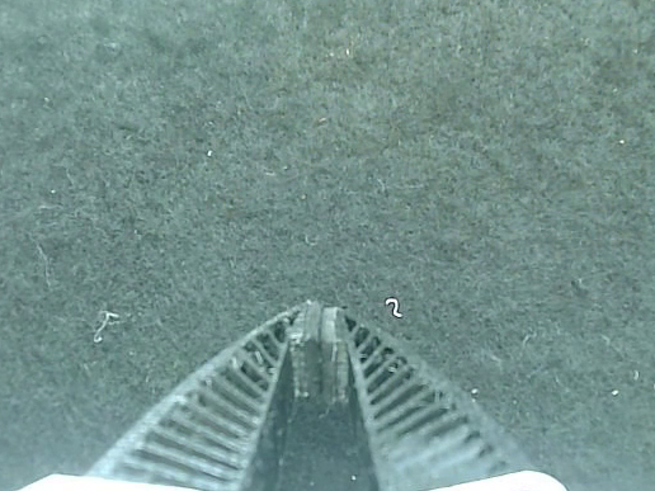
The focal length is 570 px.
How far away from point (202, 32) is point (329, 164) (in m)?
0.058

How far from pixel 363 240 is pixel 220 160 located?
48 mm

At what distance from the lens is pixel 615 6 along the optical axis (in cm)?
15.7

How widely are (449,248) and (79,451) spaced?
11.5cm

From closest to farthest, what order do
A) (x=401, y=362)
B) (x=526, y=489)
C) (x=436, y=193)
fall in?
(x=526, y=489) → (x=401, y=362) → (x=436, y=193)

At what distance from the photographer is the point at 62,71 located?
0.179m

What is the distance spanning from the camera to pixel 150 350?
0.162 metres

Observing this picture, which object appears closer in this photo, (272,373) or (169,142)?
(272,373)

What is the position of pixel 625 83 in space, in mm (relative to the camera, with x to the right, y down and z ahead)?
(80, -44, 154)

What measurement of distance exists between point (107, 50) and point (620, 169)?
153 mm

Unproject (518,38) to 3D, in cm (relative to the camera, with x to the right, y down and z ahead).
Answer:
(5.4, -5.8, 16.0)

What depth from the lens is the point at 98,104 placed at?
176mm

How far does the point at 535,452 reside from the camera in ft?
0.470

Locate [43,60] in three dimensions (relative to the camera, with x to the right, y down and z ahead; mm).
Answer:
(-88, -58, 181)

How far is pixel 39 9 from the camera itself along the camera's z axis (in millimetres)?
184

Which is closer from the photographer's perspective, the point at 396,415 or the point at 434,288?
the point at 396,415

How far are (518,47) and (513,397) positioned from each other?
3.74 inches

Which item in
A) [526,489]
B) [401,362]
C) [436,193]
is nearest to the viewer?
[526,489]

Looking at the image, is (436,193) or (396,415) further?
(436,193)

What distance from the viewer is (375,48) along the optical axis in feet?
0.542

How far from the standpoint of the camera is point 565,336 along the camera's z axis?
0.146 meters

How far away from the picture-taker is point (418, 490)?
3.39 inches

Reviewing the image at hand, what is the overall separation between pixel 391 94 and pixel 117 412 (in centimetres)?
11.7
